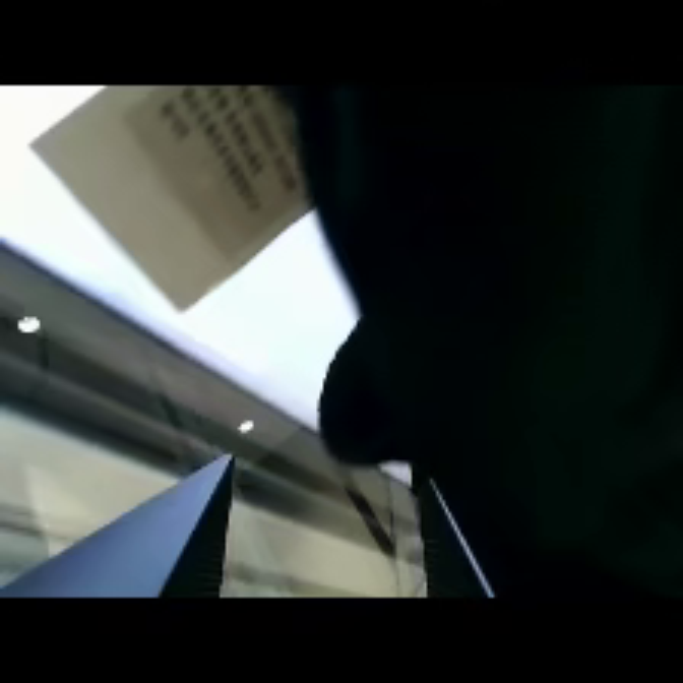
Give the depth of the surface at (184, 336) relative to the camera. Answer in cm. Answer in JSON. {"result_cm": 18.3}
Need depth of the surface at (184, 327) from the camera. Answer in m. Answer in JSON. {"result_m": 0.181}
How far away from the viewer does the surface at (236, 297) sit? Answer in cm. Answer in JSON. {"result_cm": 18.0}
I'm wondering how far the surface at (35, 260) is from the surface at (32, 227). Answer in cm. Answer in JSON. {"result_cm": 0.9}
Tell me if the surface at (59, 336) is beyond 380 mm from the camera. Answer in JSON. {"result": false}
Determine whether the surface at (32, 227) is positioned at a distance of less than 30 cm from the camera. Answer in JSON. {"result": true}
